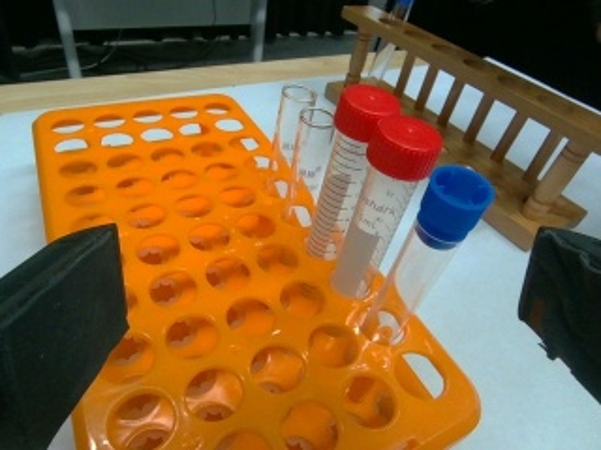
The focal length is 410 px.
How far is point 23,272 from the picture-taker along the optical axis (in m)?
0.064

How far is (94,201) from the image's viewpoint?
0.187 m

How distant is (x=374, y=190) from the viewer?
13.2 cm

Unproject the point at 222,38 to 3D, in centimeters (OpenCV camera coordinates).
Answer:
(-42.5, -101.4, 219.1)

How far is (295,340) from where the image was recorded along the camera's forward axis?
146mm

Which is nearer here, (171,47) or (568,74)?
(568,74)

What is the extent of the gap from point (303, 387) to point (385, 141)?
0.082 m

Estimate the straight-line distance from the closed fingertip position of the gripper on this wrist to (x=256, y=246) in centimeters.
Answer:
6.8

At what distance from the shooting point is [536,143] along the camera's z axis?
1.327ft

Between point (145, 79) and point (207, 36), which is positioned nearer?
point (145, 79)

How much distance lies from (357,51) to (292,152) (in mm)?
234

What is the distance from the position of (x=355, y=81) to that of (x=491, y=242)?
0.204 metres

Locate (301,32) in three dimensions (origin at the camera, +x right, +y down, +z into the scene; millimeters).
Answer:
(3, -1149, 2430)

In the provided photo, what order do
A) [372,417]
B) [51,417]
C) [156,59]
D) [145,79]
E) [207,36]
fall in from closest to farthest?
[51,417]
[372,417]
[145,79]
[156,59]
[207,36]

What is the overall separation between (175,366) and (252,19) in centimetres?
184.0

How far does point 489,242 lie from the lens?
28.4 centimetres

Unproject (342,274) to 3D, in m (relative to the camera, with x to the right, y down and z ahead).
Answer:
(0.016, 0.019, 0.161)

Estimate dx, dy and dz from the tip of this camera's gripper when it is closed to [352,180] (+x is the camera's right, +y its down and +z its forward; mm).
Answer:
(14, -24, 37)

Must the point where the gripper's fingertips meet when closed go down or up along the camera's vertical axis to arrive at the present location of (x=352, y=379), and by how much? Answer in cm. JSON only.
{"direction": "down", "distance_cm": 4.5}

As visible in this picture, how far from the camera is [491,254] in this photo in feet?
0.903

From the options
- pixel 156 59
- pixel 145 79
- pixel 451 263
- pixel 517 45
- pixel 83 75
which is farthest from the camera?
pixel 156 59

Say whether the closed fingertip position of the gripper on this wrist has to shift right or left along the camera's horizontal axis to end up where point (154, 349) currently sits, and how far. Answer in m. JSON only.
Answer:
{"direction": "left", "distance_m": 0.054}

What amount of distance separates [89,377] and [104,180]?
0.143 metres

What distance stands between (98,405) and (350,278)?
0.313 ft

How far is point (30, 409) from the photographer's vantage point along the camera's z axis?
0.058 meters

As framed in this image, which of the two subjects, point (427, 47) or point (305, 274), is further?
point (427, 47)

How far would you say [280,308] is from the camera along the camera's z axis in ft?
0.511
